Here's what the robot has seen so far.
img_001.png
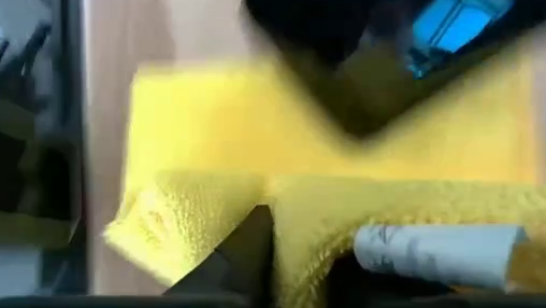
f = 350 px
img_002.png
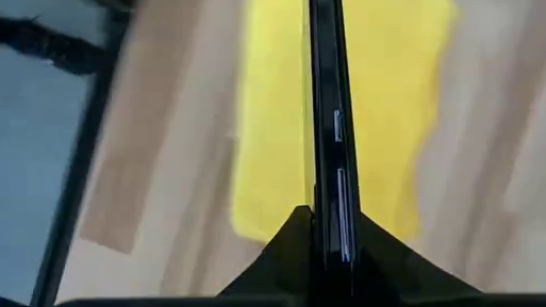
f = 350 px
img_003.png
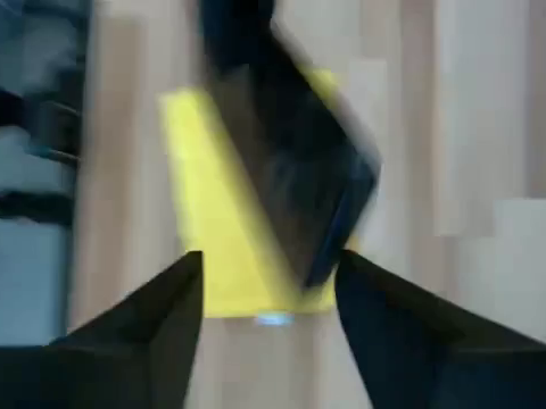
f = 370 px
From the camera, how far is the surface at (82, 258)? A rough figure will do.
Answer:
36 centimetres
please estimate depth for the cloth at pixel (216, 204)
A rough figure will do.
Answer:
33 centimetres
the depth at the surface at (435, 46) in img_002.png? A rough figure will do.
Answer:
26 centimetres
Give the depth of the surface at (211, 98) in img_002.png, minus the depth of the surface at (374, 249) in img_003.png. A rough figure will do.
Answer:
-5 centimetres
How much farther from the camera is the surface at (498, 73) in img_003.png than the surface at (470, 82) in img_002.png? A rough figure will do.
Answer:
8 centimetres
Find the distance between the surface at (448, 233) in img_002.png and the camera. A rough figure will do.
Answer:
27 centimetres
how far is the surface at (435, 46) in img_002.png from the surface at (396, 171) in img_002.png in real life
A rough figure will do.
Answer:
10 centimetres
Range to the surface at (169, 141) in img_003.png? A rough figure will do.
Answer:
37 centimetres
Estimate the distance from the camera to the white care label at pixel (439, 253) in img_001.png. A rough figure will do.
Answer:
6 centimetres
